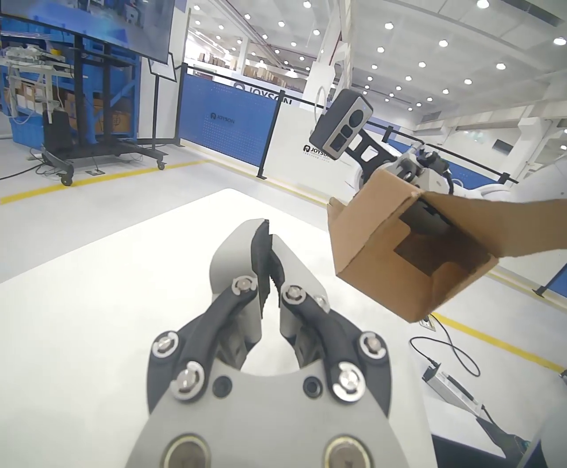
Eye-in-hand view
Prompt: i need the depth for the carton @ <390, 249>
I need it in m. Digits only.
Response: 0.150

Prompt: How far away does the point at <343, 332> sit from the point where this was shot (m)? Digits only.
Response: 0.072

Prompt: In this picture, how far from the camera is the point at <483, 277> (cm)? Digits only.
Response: 248.4

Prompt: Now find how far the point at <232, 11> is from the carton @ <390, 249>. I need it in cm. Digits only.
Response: 573.5

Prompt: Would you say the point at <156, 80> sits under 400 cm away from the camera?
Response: yes

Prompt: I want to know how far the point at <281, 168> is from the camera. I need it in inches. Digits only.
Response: 124.2

